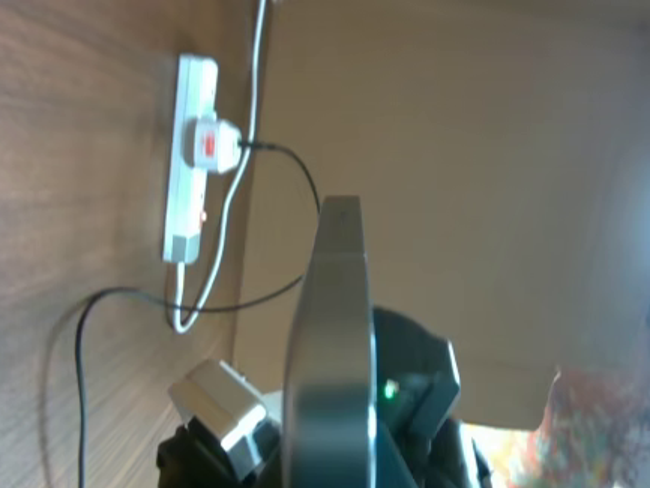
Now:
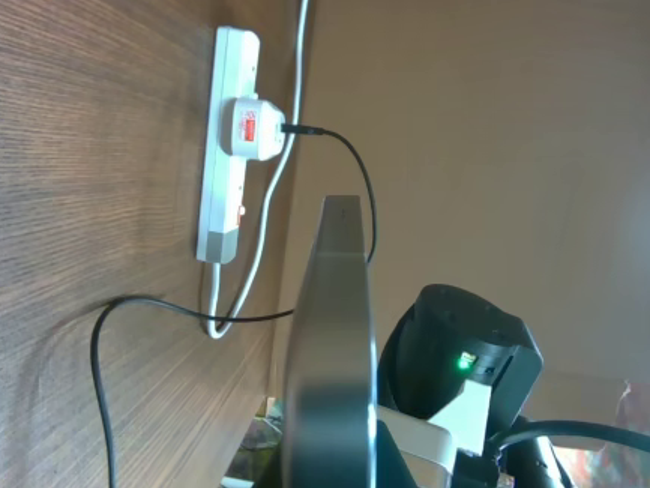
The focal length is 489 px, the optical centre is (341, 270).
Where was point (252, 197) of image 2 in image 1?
[213, 205]
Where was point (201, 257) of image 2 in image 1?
[168, 258]
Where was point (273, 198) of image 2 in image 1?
[231, 207]
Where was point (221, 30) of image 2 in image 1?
[183, 60]
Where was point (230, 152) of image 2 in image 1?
[192, 165]
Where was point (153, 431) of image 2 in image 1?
[125, 414]
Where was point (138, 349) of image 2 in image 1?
[112, 339]
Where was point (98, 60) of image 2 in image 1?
[81, 96]
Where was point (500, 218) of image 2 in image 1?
[441, 221]
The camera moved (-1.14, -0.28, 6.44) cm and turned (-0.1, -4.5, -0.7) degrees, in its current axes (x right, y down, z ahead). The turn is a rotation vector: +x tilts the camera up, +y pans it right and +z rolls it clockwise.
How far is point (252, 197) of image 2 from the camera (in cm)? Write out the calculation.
In image 1: (213, 205)
Lens distortion: small
With the camera's turn undone = (213, 205) rotated by (0.1, 4.5, 0.7) degrees = (254, 204)
Shift in y = 204 - 197 = 7 px, too small to triangulate
Depth by eye ≈ 59.0 cm
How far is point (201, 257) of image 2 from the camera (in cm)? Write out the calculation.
In image 1: (168, 258)
Lens distortion: small
With the camera's turn undone = (168, 258) rotated by (0.1, 4.5, 0.7) degrees = (210, 256)
Shift in x = 210 - 201 = 9 px, too small to triangulate
Depth by eye ≈ 44.1 cm
